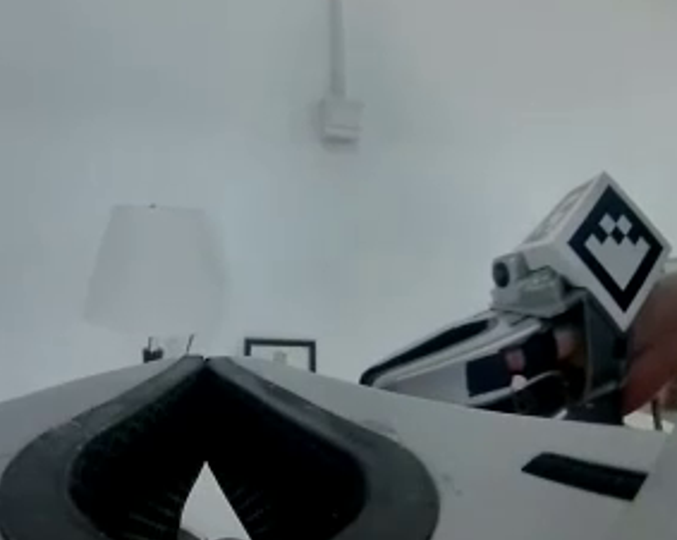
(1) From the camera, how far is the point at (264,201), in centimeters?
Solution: About 73.5 cm.
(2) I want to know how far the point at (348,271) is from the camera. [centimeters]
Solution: Approximately 81.8 cm.
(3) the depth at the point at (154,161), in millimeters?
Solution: Close to 643 mm.
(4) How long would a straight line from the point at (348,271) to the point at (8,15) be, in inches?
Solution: They're about 40.0 in apart.
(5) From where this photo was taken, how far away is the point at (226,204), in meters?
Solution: 0.708 m or so.
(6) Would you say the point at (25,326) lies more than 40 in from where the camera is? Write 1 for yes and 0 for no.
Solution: 0
